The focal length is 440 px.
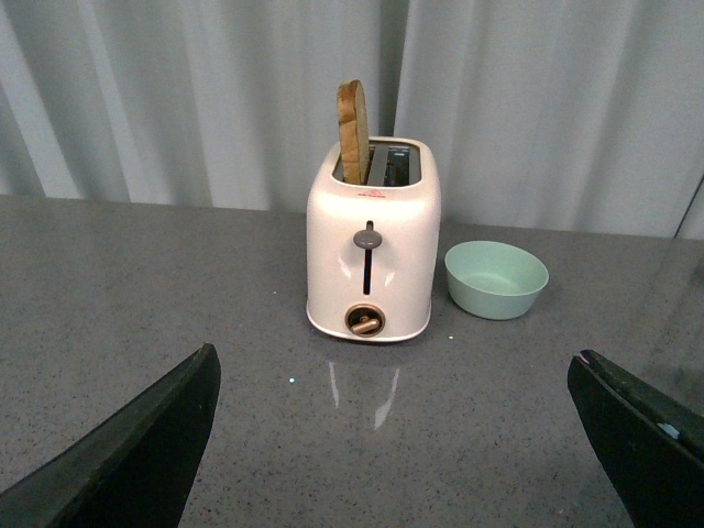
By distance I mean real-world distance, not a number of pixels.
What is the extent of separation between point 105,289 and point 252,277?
0.178 m

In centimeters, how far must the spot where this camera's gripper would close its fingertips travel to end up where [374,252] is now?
28.1

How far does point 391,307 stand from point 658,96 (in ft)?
1.617

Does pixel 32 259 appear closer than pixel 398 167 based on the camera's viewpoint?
No

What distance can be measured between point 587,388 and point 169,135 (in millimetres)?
733

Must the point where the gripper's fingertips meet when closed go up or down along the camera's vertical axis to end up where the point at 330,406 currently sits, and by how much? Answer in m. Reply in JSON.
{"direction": "down", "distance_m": 0.099}

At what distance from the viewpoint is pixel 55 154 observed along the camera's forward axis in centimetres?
71.1

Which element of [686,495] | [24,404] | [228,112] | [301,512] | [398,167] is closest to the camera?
[686,495]

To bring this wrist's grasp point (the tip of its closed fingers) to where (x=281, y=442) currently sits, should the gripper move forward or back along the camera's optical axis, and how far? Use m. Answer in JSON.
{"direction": "forward", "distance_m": 0.253}

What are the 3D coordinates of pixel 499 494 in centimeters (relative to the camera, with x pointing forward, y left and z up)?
(32.1, -10.9, -16.5)

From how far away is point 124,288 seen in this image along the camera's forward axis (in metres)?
0.537

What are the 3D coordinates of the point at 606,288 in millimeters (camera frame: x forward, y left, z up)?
(565, -331, -24)

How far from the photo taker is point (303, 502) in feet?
1.025

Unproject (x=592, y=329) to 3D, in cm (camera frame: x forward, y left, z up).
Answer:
(49.2, -27.2, -6.7)

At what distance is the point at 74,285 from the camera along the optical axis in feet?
1.771

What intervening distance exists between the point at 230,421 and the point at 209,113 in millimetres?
473

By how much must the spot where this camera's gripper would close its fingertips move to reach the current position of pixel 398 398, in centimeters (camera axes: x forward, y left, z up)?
(29.6, -3.4, -9.5)

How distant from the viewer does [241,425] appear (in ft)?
1.207

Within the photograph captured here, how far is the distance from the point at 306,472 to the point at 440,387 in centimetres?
14.8

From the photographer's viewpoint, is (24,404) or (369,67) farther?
(369,67)

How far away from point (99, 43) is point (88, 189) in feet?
0.862

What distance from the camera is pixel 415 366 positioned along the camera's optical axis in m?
0.434

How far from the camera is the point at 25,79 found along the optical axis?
64.5cm

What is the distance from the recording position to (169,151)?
0.711 m

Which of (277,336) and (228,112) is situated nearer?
(277,336)

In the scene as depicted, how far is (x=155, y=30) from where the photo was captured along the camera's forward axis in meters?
0.610

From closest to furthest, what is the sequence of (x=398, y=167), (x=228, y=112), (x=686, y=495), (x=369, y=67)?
(x=686, y=495) < (x=398, y=167) < (x=369, y=67) < (x=228, y=112)
